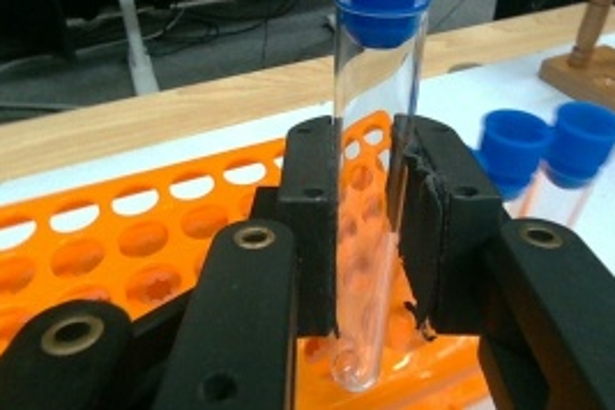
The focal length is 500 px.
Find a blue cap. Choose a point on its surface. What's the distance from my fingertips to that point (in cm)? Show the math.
Where the fingertips would meet: pixel (362, 177), depth ≈ 11.4 cm
Blue cap: pixel (590, 125), depth ≈ 12.4 cm
Forward = object depth - fingertip depth = 12.4 - 11.4 = 1.0 cm
Right of the fingertips ≈ 5.8 cm
Down from the fingertips ≈ -1.2 cm
Straight-line distance = √(forward² + right² + down²) = √(1.0² + 5.8² + (-1.2)²) = 6.0 cm
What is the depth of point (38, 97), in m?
1.543
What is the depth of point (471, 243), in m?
0.073
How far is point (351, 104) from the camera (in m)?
0.072
